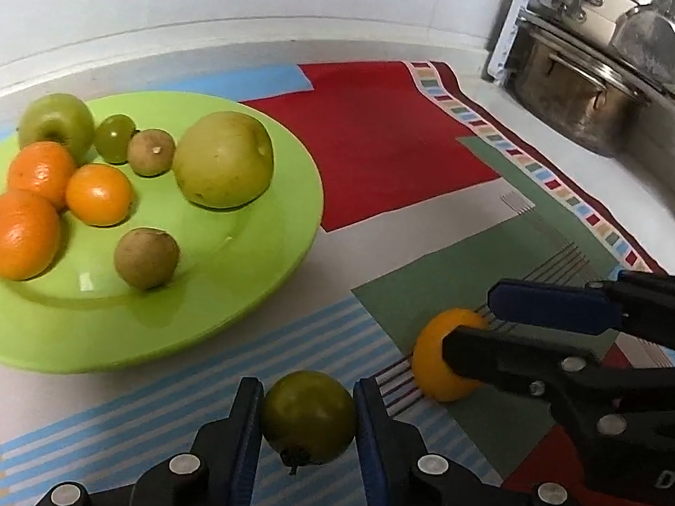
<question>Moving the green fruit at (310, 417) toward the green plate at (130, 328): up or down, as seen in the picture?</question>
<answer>up</answer>
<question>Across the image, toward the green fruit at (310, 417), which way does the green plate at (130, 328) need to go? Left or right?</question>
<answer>right</answer>
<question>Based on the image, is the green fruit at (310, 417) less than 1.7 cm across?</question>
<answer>no</answer>
